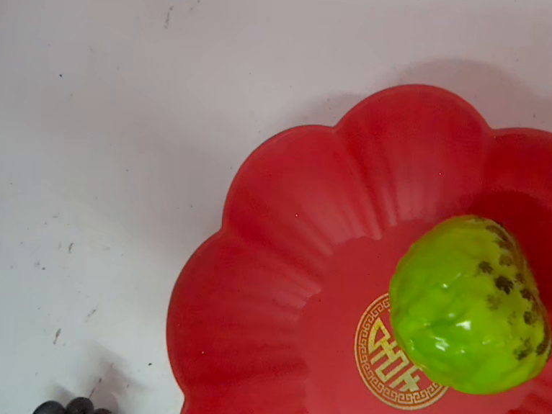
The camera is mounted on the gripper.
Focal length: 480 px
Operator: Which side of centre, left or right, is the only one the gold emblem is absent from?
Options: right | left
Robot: left
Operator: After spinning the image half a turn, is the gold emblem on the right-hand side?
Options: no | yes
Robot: no
